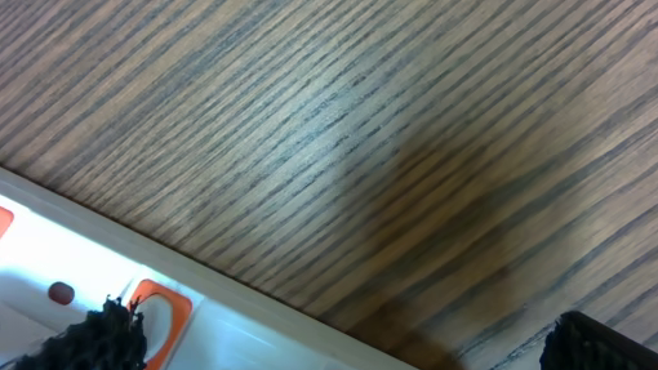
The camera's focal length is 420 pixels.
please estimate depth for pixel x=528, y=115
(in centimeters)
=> Pixel x=528, y=115 sits about 11.1 centimetres away.
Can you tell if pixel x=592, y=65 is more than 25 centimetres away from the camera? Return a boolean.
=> false
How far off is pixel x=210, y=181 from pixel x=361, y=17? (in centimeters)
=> I'd say 6.4 centimetres.
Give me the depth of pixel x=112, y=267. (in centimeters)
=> 11.0 centimetres.
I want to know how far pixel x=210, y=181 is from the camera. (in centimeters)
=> 12.5 centimetres from the camera.
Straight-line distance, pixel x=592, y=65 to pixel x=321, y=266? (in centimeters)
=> It's about 9.3 centimetres.
